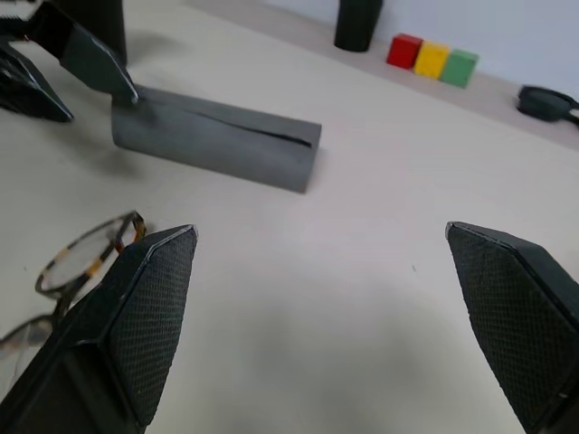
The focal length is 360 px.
the depth at the surface at (470,85)? A rough figure will do. -> About 538 millimeters.
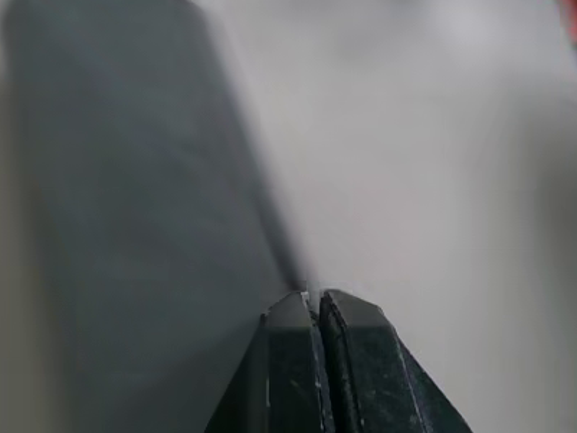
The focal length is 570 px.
the depth at the surface at (281,403)? A rough figure will do. -> About 63 millimeters.
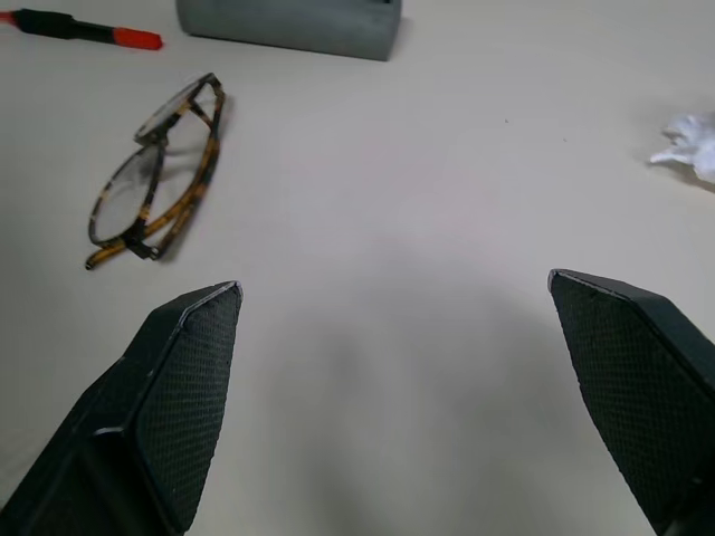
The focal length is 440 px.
the depth at the surface at (622,286)? A rough figure will do. -> About 80 millimeters.
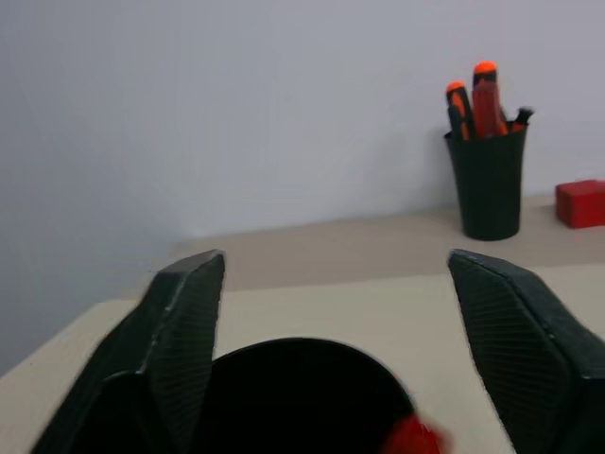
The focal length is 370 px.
the depth at the surface at (499,413)? A rough figure will do. -> About 76 millimeters.
